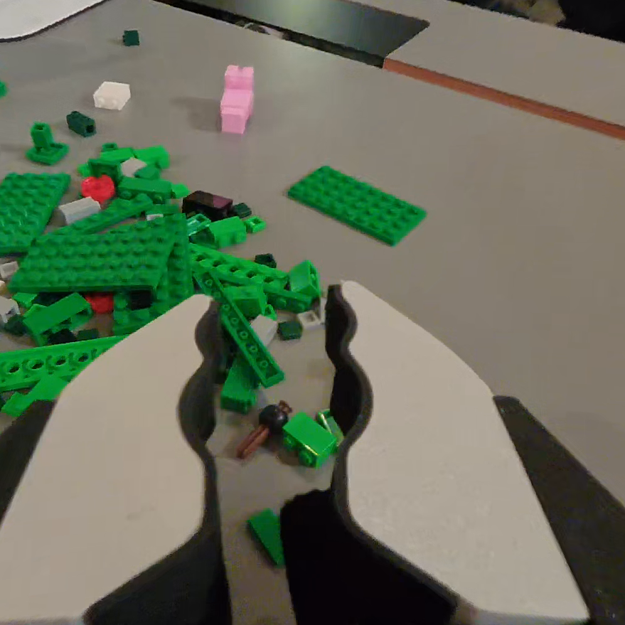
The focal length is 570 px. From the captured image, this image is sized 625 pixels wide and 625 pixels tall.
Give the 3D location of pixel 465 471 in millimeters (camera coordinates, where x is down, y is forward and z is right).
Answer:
(23, 81, 21)

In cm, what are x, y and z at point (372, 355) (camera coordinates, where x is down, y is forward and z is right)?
(0.8, 10.5, 1.0)

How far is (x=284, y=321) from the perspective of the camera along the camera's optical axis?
0.231 m

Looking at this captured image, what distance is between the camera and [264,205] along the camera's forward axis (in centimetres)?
29.5

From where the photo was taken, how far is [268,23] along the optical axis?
0.477 m

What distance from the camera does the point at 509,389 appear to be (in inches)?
8.73

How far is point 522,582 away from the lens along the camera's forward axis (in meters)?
0.066

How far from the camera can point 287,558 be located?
6.52 inches

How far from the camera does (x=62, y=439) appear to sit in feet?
0.273

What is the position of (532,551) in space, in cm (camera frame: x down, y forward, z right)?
(2.9, 7.0, 2.7)

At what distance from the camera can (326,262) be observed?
267 mm

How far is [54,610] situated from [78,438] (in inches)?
1.09

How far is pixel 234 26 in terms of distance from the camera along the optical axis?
46.5 centimetres
